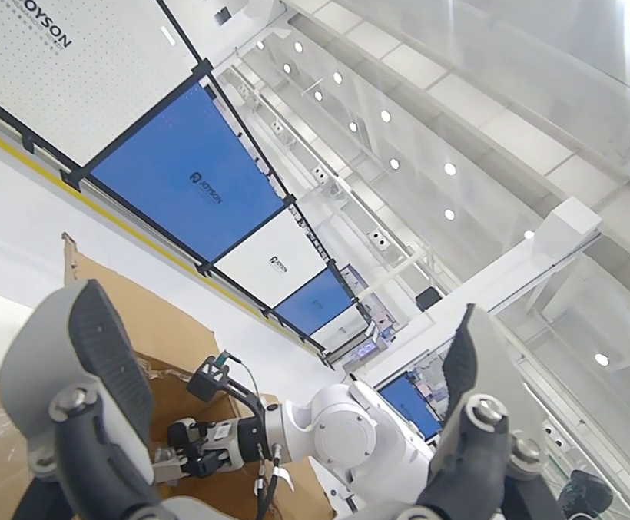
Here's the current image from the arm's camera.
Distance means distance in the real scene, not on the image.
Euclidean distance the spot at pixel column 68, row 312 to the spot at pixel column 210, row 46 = 7.41m
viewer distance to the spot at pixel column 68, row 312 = 0.09m
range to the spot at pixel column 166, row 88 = 2.26m
